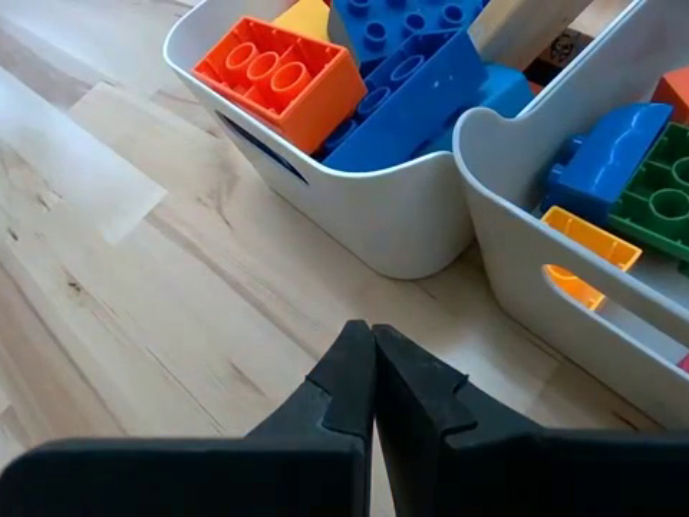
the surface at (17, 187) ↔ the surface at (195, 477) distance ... 0.353 m
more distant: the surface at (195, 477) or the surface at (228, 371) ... The surface at (228, 371)
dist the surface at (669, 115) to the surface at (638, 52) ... 0.030 m
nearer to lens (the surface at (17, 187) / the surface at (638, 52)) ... The surface at (638, 52)
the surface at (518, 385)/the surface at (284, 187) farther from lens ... The surface at (284, 187)
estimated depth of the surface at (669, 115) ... 0.170 m
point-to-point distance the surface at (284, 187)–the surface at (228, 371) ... 0.085 m
